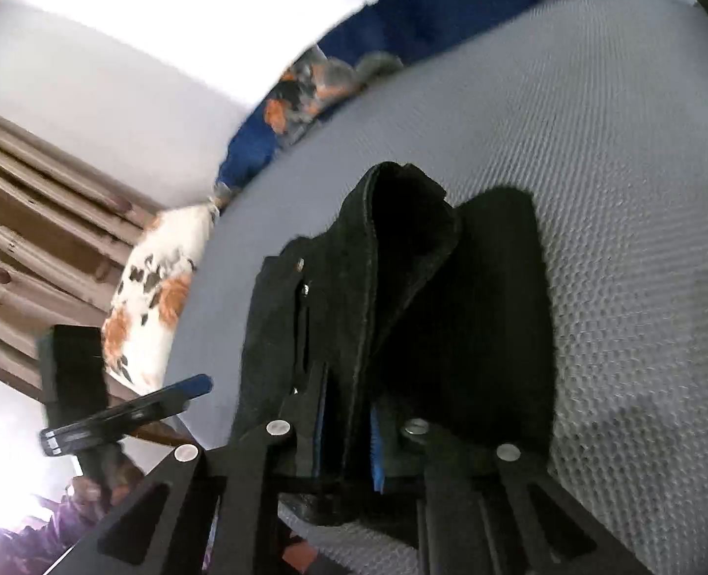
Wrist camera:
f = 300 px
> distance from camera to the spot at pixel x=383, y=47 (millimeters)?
329 mm
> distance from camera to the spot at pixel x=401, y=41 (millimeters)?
313 mm
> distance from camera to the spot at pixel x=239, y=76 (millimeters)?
498 mm
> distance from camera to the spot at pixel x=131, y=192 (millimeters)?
942 mm
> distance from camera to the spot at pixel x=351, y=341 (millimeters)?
107 mm
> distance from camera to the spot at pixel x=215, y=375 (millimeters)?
422 mm
